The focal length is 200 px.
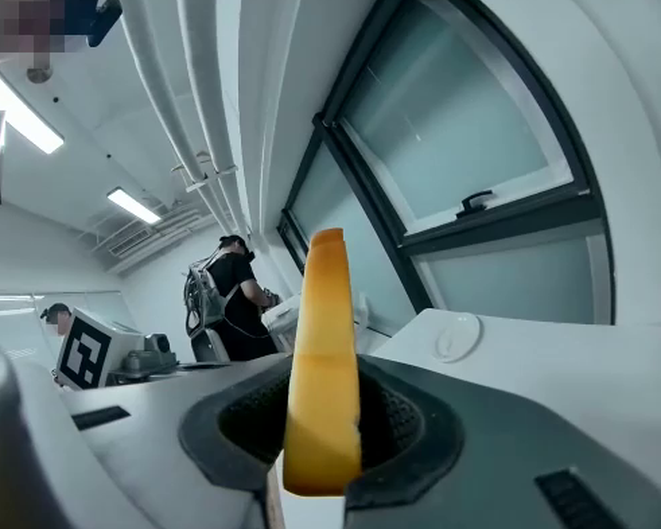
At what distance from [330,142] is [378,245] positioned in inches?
28.05

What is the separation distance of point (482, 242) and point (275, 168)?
1.371 m

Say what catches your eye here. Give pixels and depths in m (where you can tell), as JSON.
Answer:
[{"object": "slice", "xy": [323, 361]}, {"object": "plate", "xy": [458, 338], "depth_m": 0.435}]

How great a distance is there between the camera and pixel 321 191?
1634 millimetres

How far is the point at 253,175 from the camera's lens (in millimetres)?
1746

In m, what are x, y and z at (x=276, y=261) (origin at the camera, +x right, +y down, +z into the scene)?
(-0.926, -0.045, 3.428)

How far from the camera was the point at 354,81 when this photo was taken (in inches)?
27.40

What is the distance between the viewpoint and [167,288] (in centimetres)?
347.1

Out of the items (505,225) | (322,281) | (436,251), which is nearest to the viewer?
(322,281)

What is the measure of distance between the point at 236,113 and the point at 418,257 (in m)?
1.337

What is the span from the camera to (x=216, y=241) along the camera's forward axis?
389.2 centimetres

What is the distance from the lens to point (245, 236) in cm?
360.6

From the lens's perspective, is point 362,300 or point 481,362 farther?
point 362,300

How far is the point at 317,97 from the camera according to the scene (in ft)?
2.799

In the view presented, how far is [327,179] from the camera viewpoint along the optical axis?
1.446 metres

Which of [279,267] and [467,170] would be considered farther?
[279,267]

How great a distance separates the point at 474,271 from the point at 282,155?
131.1cm

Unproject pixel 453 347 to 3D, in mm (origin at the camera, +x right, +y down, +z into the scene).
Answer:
(286, 195, 419)
